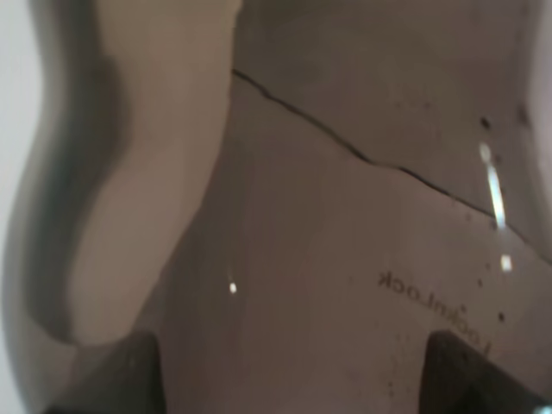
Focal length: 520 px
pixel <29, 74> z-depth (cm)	22.7
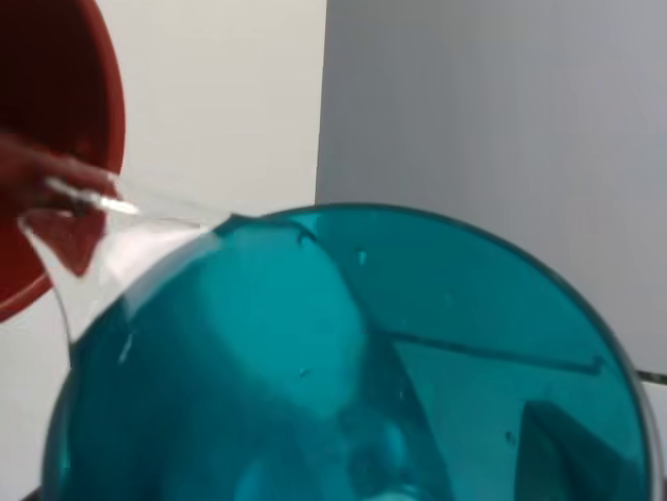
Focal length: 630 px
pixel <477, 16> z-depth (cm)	36.5
